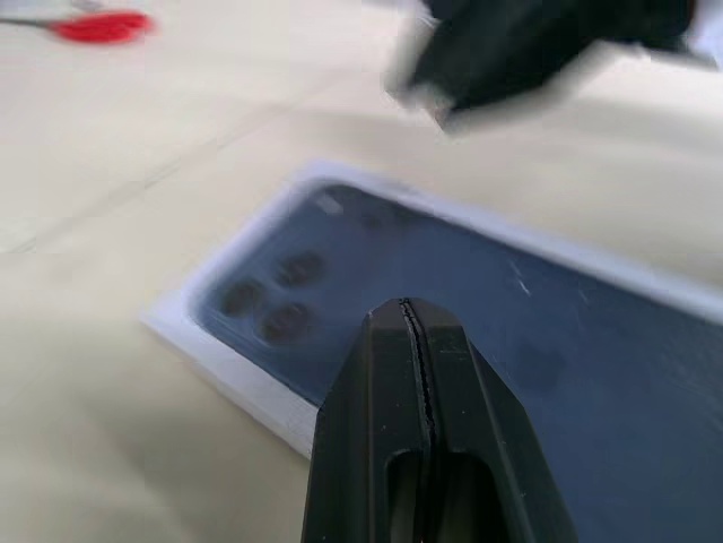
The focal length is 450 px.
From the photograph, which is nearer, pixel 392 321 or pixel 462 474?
pixel 462 474

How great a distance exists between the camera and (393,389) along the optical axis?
6.4 cm

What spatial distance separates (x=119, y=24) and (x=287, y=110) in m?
0.265

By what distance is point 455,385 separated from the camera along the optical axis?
65 mm

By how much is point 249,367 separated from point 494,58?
0.368 ft

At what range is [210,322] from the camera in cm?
15.0

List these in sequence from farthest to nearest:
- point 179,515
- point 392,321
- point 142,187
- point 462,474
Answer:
point 142,187 > point 179,515 > point 392,321 > point 462,474

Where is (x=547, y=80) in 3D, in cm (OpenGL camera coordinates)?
(5.4, 5.6, -12.8)

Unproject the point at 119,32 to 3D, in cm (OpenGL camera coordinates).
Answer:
(-23.5, 23.5, -42.7)

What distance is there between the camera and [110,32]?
16.79 inches

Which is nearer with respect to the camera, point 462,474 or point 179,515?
point 462,474

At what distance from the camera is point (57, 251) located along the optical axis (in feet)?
0.666

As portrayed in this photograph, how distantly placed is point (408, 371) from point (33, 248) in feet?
0.700

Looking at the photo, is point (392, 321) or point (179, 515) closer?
point (392, 321)

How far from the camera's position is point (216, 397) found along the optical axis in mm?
137

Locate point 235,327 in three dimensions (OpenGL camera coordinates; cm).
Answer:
(-4.1, -1.8, -14.5)

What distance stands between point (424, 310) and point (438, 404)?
0.077 feet

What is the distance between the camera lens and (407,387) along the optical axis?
0.064 meters

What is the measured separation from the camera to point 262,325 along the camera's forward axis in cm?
14.2

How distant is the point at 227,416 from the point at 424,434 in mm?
92

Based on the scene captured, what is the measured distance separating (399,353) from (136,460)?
4.09 inches

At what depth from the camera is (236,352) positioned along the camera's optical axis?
0.141 meters

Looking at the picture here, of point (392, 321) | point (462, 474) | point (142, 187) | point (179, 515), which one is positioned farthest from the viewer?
point (142, 187)
